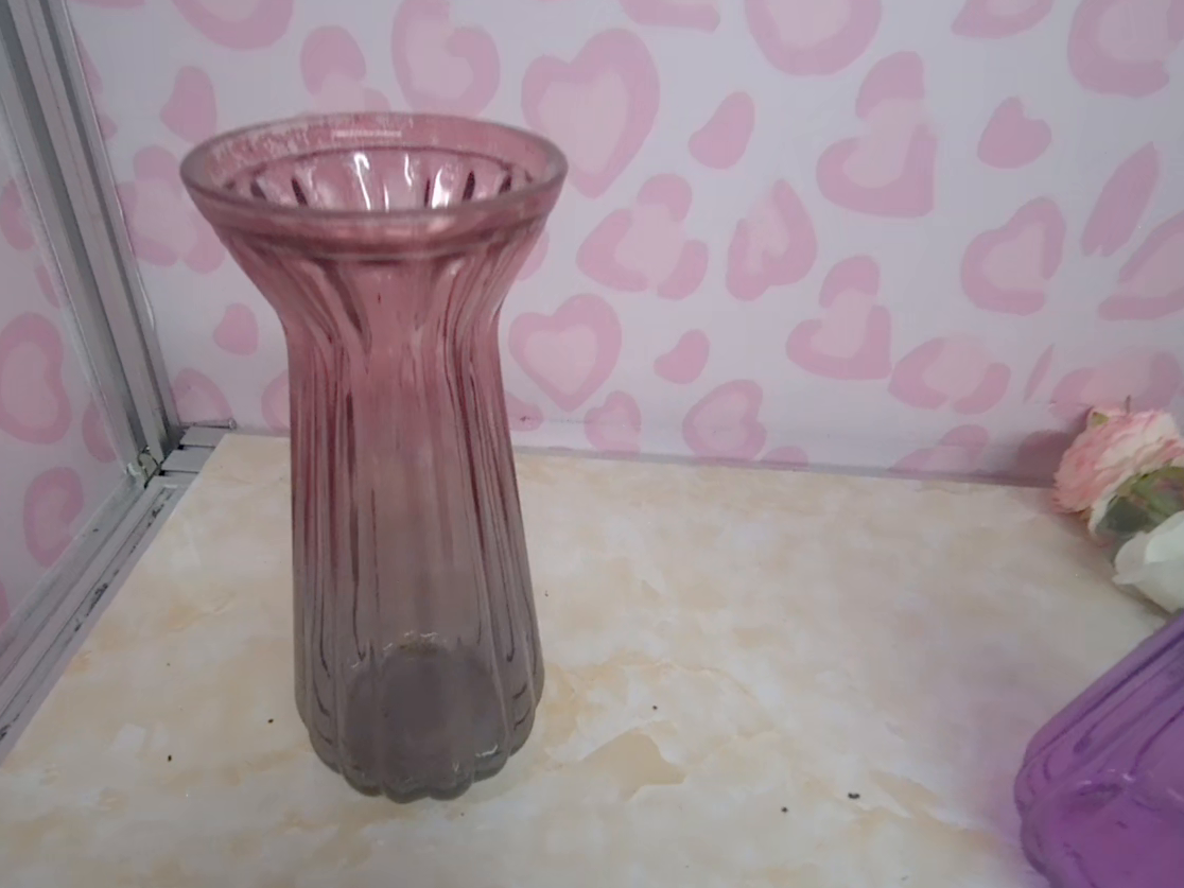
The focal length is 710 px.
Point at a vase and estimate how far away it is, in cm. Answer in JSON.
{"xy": [376, 281], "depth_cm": 16.5}
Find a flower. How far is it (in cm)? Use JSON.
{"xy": [1126, 445], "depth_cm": 40.1}
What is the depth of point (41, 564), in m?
0.44
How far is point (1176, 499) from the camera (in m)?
0.40
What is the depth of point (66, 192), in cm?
41.0
